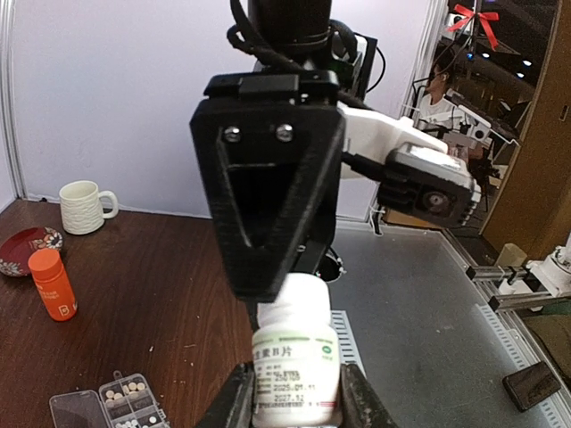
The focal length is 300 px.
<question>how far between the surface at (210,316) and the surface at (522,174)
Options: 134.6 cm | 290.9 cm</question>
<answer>290.9 cm</answer>
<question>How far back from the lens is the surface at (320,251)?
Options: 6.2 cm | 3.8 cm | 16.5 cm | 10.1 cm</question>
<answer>16.5 cm</answer>
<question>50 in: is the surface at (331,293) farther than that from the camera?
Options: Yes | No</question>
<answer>No</answer>
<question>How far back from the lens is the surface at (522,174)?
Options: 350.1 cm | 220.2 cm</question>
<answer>220.2 cm</answer>
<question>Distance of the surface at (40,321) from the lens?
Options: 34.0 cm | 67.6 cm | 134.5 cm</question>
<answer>34.0 cm</answer>
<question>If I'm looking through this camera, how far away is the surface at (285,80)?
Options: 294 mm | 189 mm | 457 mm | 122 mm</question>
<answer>122 mm</answer>
